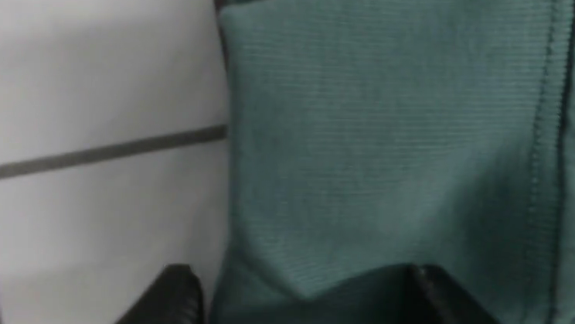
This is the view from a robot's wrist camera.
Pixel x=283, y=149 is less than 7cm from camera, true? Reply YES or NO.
NO
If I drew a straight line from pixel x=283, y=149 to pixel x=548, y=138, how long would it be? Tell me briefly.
Around 4.5cm, point to point.
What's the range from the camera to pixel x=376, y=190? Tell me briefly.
It's about 11.1cm away.
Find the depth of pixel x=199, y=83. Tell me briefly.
The camera is 11.6cm from pixel x=199, y=83.
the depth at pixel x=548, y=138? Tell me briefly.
11.6cm from the camera.
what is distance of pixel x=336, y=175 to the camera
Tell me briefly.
About 11.0cm from the camera.
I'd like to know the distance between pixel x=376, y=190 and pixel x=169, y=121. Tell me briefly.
Around 3.6cm.
